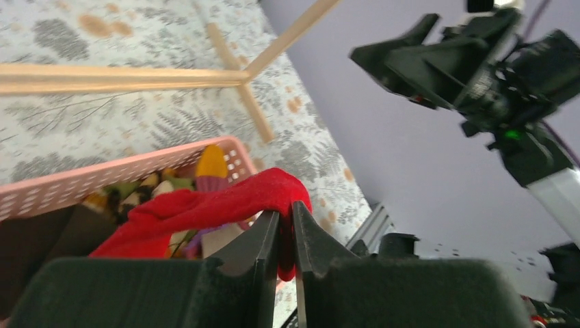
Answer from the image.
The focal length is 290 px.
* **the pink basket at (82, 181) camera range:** 26.9 cm
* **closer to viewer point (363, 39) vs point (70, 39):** Point (70, 39)
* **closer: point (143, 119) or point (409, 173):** Point (143, 119)
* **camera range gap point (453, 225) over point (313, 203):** 16.6 cm
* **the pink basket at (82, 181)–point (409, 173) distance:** 75.4 cm
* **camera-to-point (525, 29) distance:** 60.9 cm
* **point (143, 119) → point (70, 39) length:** 13.3 cm
